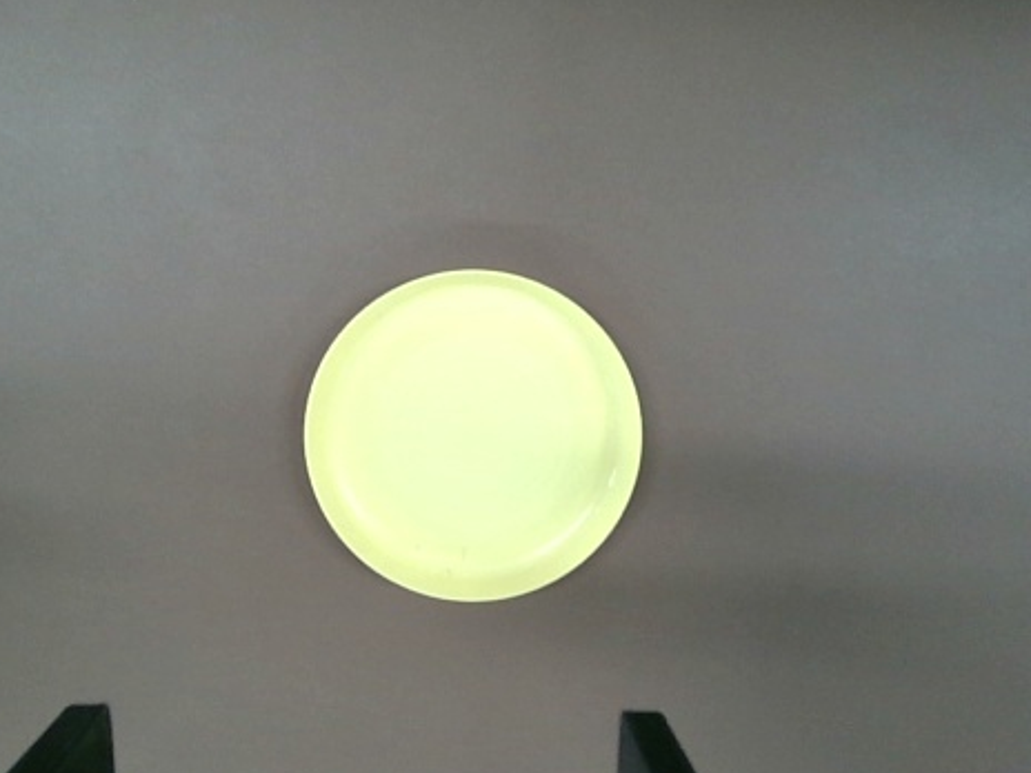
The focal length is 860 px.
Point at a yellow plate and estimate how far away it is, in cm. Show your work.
Position in the image: (474, 425)
Endpoints: (305, 436), (641, 436)
Span in pixels = 641 - 305 = 336 px
True span ≈ 18.6 cm
Distance = focal length · true span / span in pixels = 860 · 18.6 / 336 = 47.6 cm
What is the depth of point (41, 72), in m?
0.474
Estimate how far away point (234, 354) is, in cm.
49.0
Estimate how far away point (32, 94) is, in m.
0.476
